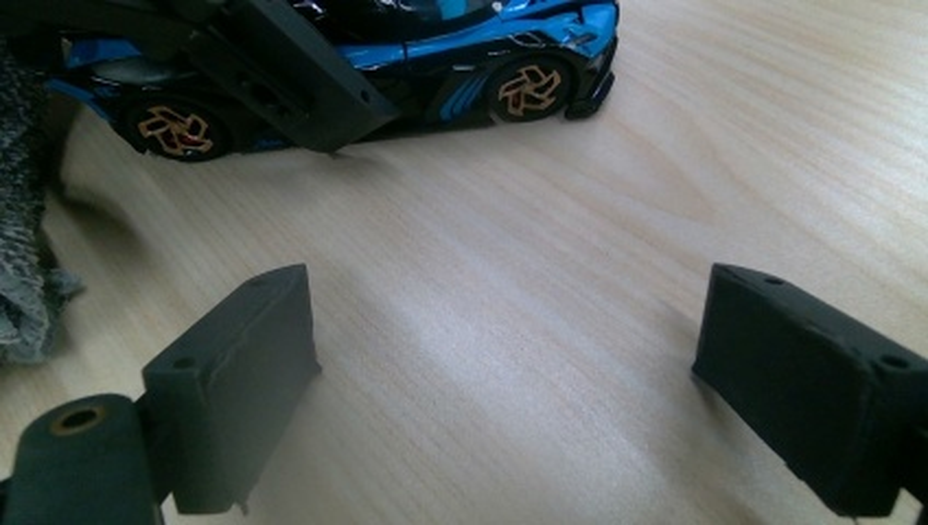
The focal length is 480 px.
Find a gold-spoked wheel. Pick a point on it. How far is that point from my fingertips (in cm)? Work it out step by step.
Where the fingertips would meet: at (501, 289), depth ≈ 11.2 cm
Gold-spoked wheel: at (530, 86), depth ≈ 12.3 cm
Forward = object depth - fingertip depth = 12.3 - 11.2 = 1.1 cm
Right of the fingertips ≈ 0.9 cm
Down from the fingertips ≈ -5.2 cm
Straight-line distance = sqrt(forward^2 + right^2 + down^2) = sqrt(1.1^2 + 0.9^2 + (-5.2)^2) = 5.4 cm
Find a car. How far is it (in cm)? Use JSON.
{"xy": [476, 62], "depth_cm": 11.5}
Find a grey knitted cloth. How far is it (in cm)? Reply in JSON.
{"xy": [36, 287], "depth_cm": 10.7}
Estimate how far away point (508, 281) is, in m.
0.110
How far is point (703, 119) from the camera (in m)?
0.133
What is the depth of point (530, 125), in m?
0.133
